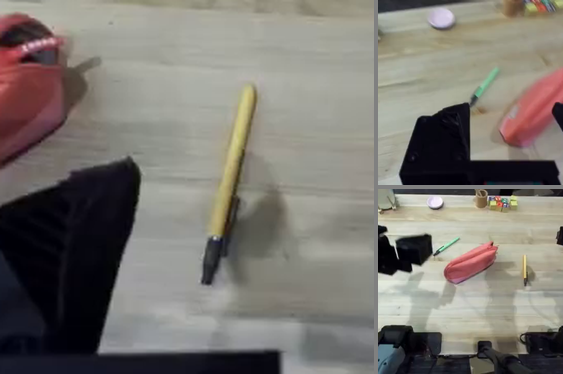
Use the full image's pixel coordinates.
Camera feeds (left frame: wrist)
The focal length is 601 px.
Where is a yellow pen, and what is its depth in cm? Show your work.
Position in the image: (228, 176)
Opposite edges: (206, 283), (252, 86)
Size in pixels = sqrt((252 - 206)^2 + (283 - 86)^2) = 202 px
Real size: about 14.6 cm
Distance = focal length * real size / size in pixels = 601 * 14.6 / 202 = 43.4 cm
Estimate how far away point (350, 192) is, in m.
0.434
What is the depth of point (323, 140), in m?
0.441
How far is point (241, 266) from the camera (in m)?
0.428
